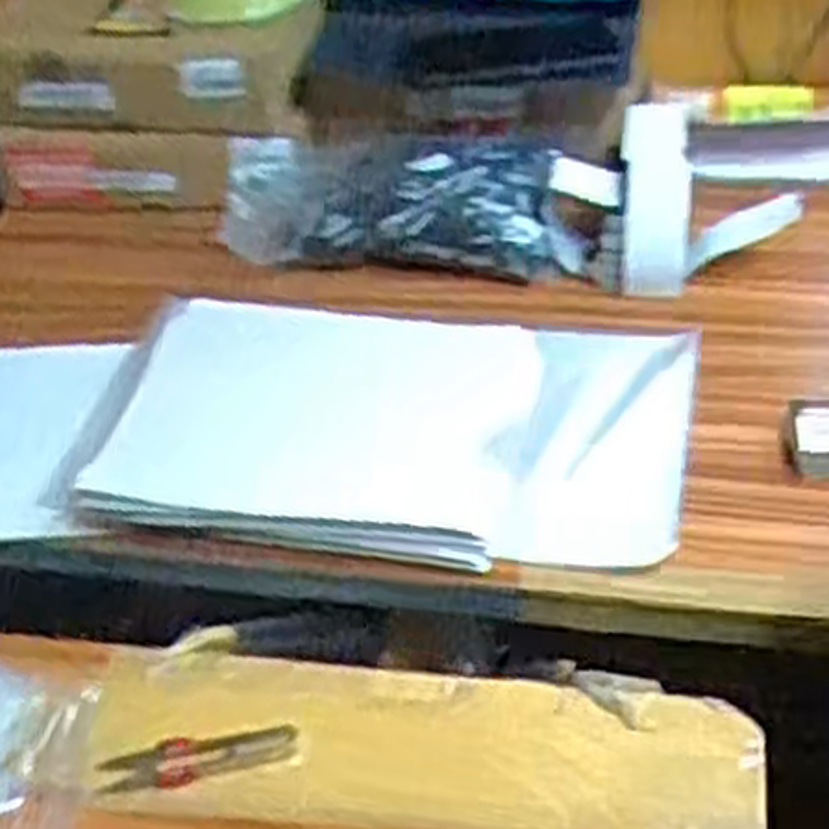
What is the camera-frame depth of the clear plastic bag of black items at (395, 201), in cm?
109.9
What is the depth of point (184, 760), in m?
0.716
